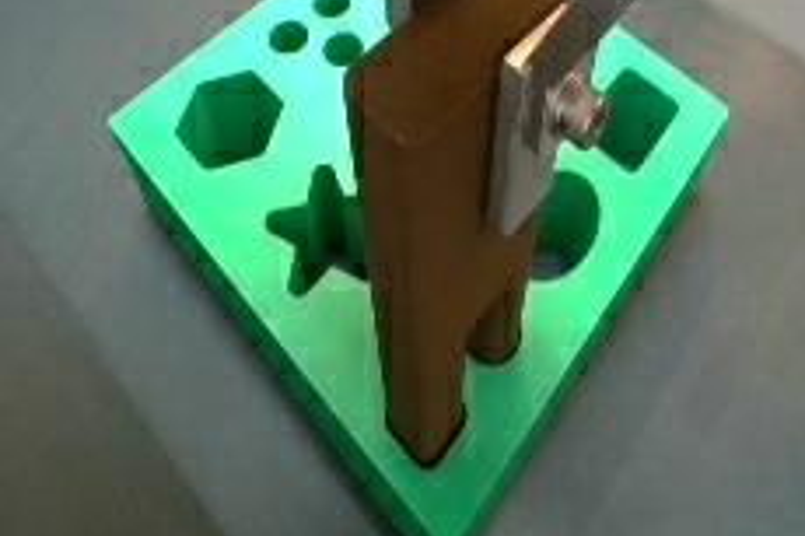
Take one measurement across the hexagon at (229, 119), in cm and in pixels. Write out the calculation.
Physical size ≈ 5.3 cm
Opposite edges: (176, 133), (281, 106)
Size in the image = √((281 - 176)² + (133 - 106)²) = 108 px
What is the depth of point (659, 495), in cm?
25.2
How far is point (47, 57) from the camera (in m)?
0.357
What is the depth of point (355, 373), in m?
0.219
